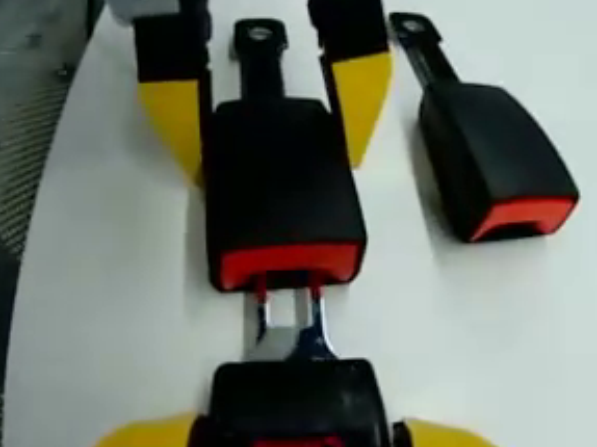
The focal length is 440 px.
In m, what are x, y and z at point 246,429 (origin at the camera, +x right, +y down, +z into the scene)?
(-0.013, 0.053, 0.104)

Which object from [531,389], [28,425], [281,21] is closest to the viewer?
[28,425]

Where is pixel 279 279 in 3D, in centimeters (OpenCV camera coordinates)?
(-0.6, 1.8, 14.1)

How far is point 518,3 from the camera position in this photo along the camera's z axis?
0.928 ft

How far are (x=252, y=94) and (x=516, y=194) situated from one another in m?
0.116

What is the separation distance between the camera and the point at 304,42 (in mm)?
223

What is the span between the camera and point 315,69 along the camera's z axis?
0.211m

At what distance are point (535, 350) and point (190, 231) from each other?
0.138 metres

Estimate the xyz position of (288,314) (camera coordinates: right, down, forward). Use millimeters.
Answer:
(-3, 31, 146)

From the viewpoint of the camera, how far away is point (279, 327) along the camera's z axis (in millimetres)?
139

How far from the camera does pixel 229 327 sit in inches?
5.58

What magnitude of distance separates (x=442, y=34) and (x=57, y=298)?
0.811ft

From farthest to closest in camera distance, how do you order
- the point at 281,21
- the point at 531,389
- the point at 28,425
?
the point at 281,21 > the point at 531,389 > the point at 28,425

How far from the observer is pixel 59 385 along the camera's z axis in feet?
0.409

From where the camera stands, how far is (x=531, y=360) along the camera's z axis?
143mm

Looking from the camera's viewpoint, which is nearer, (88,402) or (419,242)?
(88,402)

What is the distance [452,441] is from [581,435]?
8.5cm

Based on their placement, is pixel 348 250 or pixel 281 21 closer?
pixel 348 250

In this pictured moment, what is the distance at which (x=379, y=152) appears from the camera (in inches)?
7.32

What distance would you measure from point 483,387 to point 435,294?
0.039 meters

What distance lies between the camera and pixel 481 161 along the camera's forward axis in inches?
5.90

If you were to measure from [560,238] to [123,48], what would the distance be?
238 millimetres
